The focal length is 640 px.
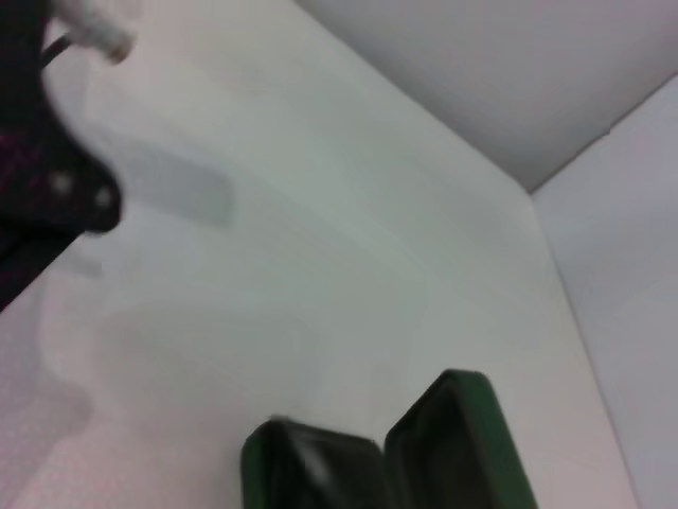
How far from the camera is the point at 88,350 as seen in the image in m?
0.162

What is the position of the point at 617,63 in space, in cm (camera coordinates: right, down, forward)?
(17.7, -12.6, 42.4)

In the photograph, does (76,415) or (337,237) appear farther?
(337,237)

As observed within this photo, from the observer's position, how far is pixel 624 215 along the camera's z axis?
408 millimetres

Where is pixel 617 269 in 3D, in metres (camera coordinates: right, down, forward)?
(0.165, 0.008, 0.393)

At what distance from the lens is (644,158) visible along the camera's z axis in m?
0.416

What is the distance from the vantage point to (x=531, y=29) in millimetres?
407

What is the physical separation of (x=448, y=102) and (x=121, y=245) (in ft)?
1.024

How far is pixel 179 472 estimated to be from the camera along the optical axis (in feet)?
0.525

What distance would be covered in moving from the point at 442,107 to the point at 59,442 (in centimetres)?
36.4

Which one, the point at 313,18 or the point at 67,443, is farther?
the point at 313,18

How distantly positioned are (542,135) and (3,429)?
0.412 meters

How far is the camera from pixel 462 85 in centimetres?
43.8

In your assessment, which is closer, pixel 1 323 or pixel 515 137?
pixel 1 323

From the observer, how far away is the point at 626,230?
40.2cm

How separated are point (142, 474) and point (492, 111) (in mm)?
369

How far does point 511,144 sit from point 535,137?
1.8 cm

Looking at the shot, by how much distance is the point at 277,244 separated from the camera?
23.8cm

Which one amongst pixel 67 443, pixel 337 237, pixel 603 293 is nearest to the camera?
pixel 67 443

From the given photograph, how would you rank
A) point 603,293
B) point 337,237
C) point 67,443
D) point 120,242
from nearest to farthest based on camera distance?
1. point 67,443
2. point 120,242
3. point 337,237
4. point 603,293

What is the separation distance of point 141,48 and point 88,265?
0.363ft

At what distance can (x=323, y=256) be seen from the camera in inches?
10.00

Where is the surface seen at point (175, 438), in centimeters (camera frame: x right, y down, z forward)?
(-4.3, 4.6, 16.5)
